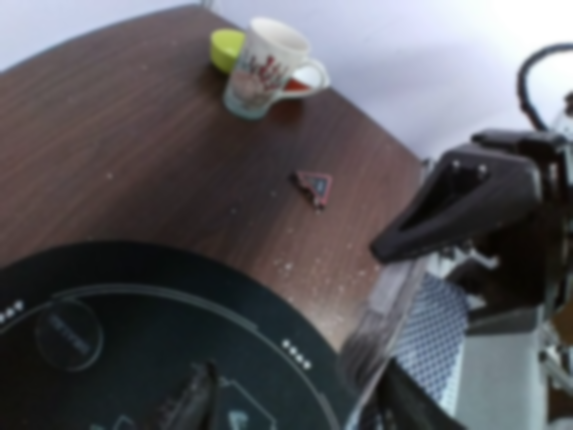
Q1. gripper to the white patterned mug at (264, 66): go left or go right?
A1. Relative to the end effector, the white patterned mug at (264, 66) falls on the left.

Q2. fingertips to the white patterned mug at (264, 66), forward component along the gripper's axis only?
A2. The white patterned mug at (264, 66) lies ahead of the gripper tips, along the gripper axis, by 35.2 centimeters.

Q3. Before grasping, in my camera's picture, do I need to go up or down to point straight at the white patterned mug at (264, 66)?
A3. In the wrist camera frame, the gripper points at the white patterned mug at (264, 66) by going up.

